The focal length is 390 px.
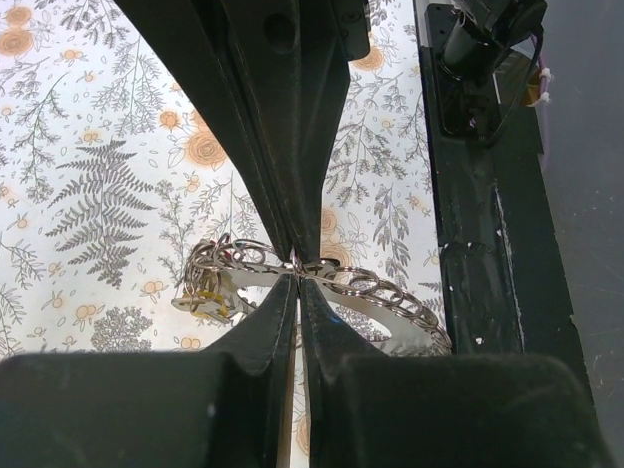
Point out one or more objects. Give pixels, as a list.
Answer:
- keyring (384, 302)

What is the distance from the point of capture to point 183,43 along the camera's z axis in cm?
10.2

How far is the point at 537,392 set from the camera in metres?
0.03

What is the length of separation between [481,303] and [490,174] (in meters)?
0.14

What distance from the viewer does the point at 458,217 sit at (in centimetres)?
40.1

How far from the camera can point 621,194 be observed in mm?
429

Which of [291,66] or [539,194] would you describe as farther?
[539,194]

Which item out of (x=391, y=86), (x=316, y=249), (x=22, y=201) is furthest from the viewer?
(x=391, y=86)

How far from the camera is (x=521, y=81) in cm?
48.0

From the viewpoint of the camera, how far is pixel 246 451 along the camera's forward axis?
0.141 ft

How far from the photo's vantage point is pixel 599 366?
357 millimetres

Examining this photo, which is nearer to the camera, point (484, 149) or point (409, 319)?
point (409, 319)

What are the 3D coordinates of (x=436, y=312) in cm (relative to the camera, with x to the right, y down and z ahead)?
(11.4, 7.2, 35.9)

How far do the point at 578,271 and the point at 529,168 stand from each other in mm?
119

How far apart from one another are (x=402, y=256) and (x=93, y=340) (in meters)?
0.29

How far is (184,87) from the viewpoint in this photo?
0.364 feet

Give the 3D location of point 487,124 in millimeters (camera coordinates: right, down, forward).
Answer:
(196, -122, 441)

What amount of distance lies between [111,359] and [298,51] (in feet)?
0.30
